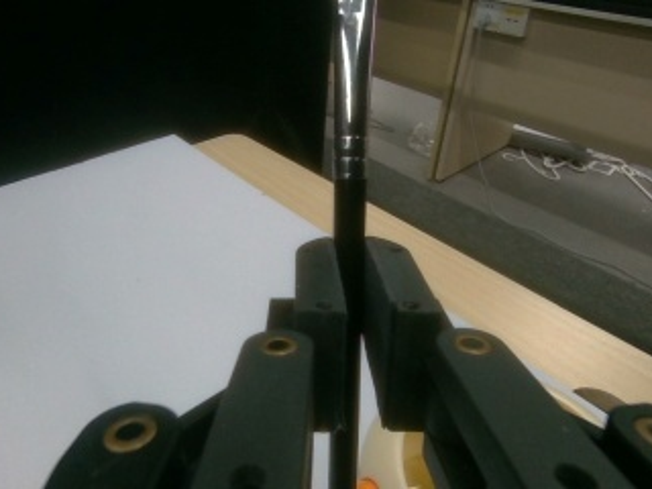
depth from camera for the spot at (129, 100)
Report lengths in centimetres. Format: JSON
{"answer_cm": 98.9}
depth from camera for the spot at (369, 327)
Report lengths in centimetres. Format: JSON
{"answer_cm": 8.7}
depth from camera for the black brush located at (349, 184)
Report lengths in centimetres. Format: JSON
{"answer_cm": 8.4}
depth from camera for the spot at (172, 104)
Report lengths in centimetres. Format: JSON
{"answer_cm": 110.0}
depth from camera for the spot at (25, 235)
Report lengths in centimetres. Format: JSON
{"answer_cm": 39.8}
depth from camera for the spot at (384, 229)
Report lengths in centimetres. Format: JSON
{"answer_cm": 46.9}
